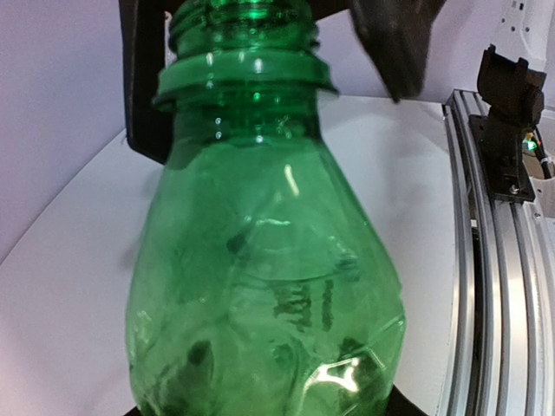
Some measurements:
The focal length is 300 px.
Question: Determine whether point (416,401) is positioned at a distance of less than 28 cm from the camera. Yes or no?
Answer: Yes

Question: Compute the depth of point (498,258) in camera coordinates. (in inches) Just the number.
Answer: 9.7

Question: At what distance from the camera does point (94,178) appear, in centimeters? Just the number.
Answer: 51.4

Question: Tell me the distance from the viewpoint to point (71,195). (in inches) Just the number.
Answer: 19.3

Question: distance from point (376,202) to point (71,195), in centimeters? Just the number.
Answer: 54.6

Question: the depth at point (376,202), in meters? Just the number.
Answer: 0.332

